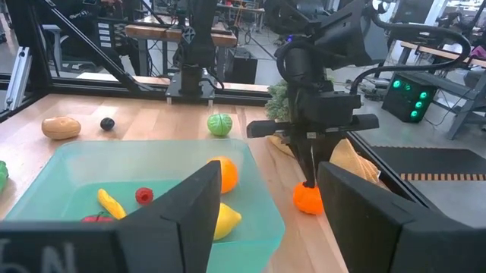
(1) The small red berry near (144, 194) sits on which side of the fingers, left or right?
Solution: Left!
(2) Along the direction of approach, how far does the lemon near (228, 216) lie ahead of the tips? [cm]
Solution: About 14.2 cm.
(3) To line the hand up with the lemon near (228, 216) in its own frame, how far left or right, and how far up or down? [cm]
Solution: The alignment correction needed for the lemon near (228, 216) in the gripper's own frame is 2.7 cm to the left and 13.8 cm down.
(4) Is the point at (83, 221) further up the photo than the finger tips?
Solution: No.
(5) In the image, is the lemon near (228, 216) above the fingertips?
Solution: No.
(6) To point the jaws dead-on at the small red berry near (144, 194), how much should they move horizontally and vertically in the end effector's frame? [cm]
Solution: In the tool frame, pointing the fingers straight at the small red berry near (144, 194) calls for a shift of 14.2 cm to the left and 13.4 cm down.
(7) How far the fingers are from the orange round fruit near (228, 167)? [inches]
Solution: Estimated at 9.7 in.
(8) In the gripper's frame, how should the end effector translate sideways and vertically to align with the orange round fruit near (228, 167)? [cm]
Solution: It's 3.0 cm to the left and 11.2 cm down in the gripper's frame.
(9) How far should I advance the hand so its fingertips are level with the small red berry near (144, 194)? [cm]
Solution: Looks like 18.2 cm.
